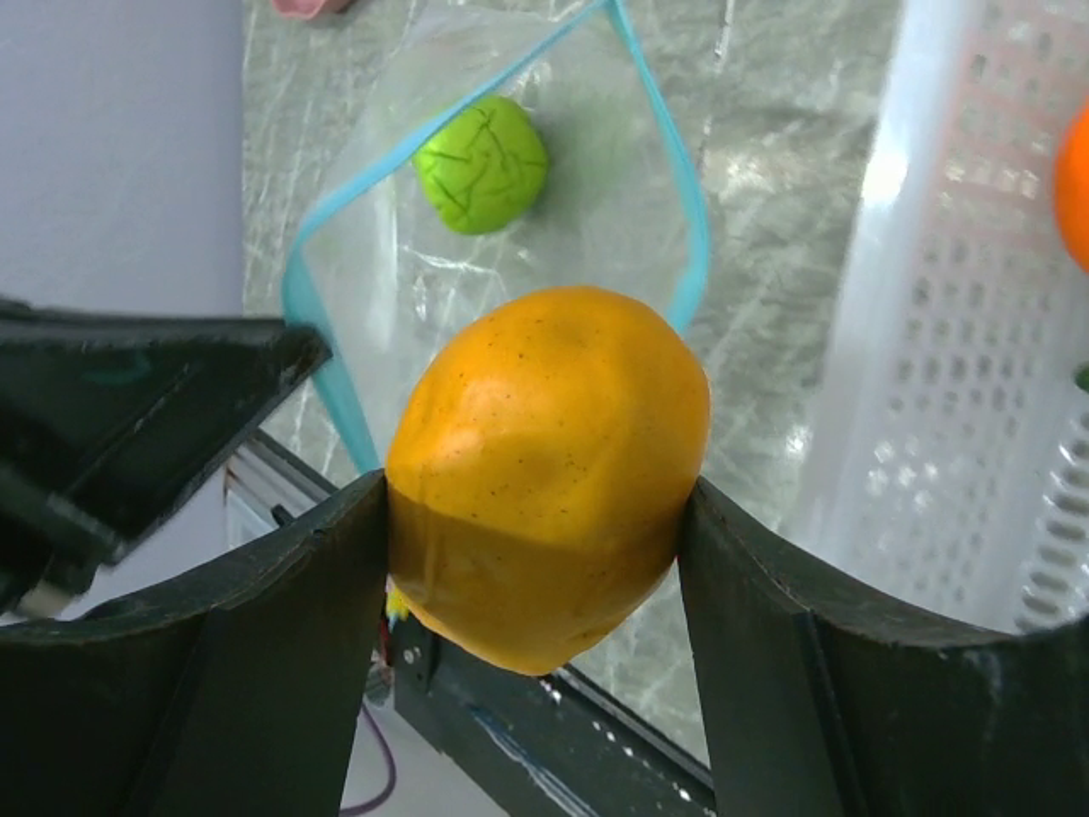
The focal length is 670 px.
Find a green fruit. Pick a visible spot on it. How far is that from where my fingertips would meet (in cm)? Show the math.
Where the fingertips would meet: pixel (533, 488), depth: about 14.9 cm
Green fruit: pixel (482, 169), depth: about 33.8 cm
Forward = object depth - fingertip depth = 33.8 - 14.9 = 18.9 cm
Right of the fingertips: about -3.3 cm
Down from the fingertips: about -13.8 cm
Straight-line distance = sqrt(forward^2 + right^2 + down^2) = sqrt(18.9^2 + (-3.3)^2 + (-13.8)^2) = 23.6 cm
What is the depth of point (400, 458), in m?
0.128
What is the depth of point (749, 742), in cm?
9.0
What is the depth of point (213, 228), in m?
0.660
